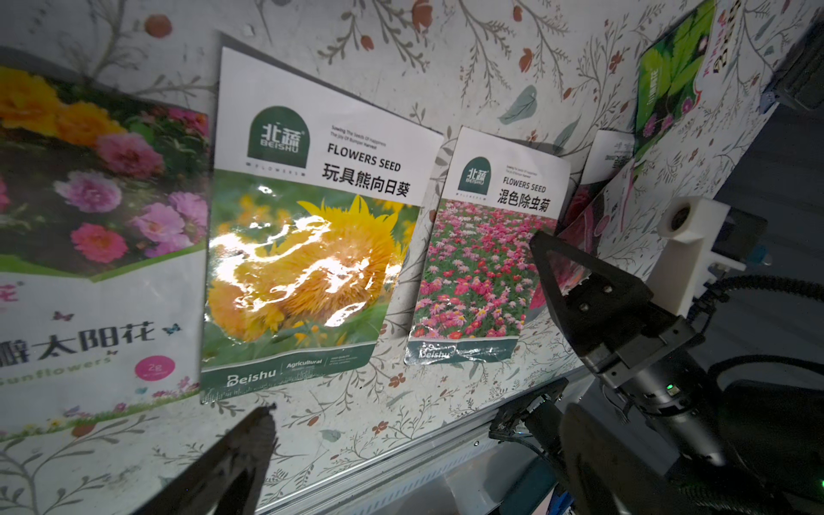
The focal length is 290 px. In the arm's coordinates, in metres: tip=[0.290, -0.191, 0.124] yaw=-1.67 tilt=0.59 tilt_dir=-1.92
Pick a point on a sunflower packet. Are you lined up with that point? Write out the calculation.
Sunflower packet: pixel (324, 165)
Going straight down, the gripper lands at: (313, 259)
Offset right in the picture ≈ 0.015 m
Offset up in the picture ≈ 0.049 m
Picture right, in the arm's axes = (cos(yaw), sin(yaw)) = (cos(-1.67), sin(-1.67)) = (-0.099, -0.995)
Picture up, in the arm's axes = (-sin(yaw), cos(yaw)) = (0.995, -0.099)
Move = offset right × picture right + offset up × picture up = 0.015 × (-0.099, -0.995) + 0.049 × (0.995, -0.099) = (0.047, -0.020) m
Target = tip + move = (0.290, -0.191) + (0.047, -0.020) = (0.337, -0.211) m
Distance to move = √(0.047² + (-0.020)²) = 0.051 m
Lined up (within 0.02 m)? 0.051 ≥ 0.02, so no
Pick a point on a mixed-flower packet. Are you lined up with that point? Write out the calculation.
Mixed-flower packet: pixel (504, 188)
Going straight down, the gripper lands at: (313, 259)
Offset right in the picture ≈ 0.148 m
Offset up in the picture ≈ 0.010 m
Picture right, in the arm's axes = (cos(yaw), sin(yaw)) = (cos(-1.67), sin(-1.67)) = (-0.099, -0.995)
Picture up, in the arm's axes = (-sin(yaw), cos(yaw)) = (0.995, -0.099)
Move = offset right × picture right + offset up × picture up = 0.148 × (-0.099, -0.995) + 0.010 × (0.995, -0.099) = (-0.005, -0.148) m
Target = tip + move = (0.290, -0.191) + (-0.005, -0.148) = (0.285, -0.339) m
Distance to move = √((-0.005)² + (-0.148)²) = 0.148 m
Lined up (within 0.02 m)? 0.148 ≥ 0.02, so no
